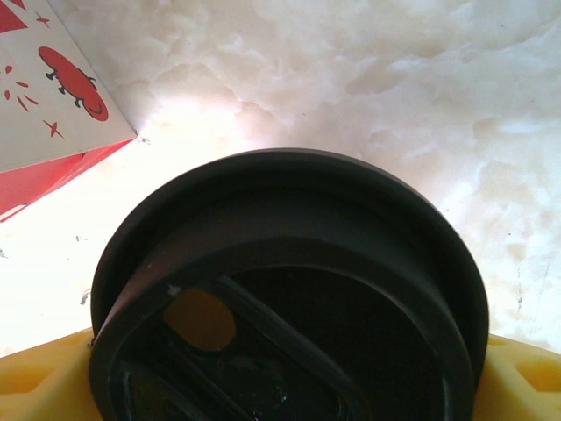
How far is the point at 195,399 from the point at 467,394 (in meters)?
0.05

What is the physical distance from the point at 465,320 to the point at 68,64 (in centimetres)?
19.7

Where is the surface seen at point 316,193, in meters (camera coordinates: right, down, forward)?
(0.007, -0.004, 0.066)

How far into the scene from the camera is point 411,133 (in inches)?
7.30

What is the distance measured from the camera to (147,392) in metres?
0.07

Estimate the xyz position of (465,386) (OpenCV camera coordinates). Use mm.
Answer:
(35, 32, 64)

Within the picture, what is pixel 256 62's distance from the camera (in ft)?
0.59

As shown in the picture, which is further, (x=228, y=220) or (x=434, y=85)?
(x=434, y=85)

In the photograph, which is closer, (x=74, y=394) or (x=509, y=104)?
(x=74, y=394)

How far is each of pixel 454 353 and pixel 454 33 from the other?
168 millimetres

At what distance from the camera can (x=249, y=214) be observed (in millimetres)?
60

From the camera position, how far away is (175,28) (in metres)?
0.18

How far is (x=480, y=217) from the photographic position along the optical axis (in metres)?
0.20

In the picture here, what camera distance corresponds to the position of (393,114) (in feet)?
0.60

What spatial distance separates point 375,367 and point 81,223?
20.5 centimetres

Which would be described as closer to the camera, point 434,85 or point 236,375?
point 236,375

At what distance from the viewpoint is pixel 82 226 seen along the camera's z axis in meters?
0.21

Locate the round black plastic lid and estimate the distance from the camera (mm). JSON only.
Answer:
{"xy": [289, 281], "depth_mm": 62}
